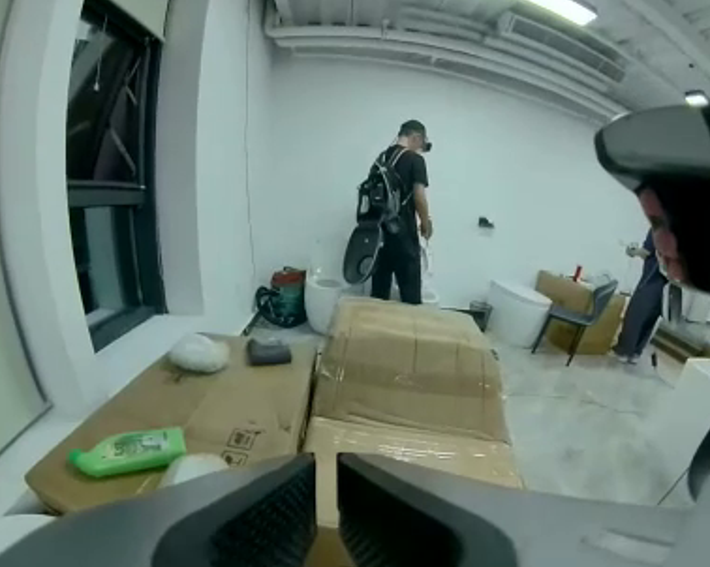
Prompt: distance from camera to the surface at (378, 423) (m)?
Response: 0.718 meters.

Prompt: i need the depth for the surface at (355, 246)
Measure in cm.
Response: 203.2 centimeters.

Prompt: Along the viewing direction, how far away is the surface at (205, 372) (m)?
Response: 0.706 meters.

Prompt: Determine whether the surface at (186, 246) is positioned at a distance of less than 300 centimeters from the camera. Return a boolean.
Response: True

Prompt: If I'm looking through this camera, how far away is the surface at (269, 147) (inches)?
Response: 94.2 inches.

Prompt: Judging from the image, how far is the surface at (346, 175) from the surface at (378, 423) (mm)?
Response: 2345 millimeters.

